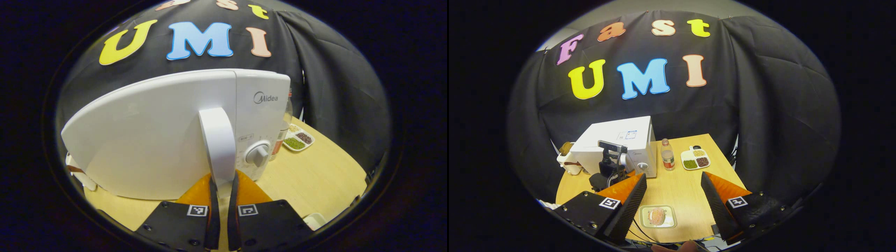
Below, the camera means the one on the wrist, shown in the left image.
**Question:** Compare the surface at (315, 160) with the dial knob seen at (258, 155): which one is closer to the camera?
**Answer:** dial knob seen at (258, 155)

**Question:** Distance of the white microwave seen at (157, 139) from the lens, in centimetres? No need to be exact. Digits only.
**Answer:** 10

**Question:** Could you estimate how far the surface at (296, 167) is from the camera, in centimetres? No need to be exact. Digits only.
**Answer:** 26

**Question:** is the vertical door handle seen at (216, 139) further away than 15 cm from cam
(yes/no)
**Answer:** no

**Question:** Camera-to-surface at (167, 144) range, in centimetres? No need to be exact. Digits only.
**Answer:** 10

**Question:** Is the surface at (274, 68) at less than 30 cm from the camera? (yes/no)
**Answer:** no

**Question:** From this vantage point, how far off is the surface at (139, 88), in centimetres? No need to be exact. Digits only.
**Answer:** 7

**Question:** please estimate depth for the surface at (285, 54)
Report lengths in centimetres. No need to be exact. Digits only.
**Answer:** 57

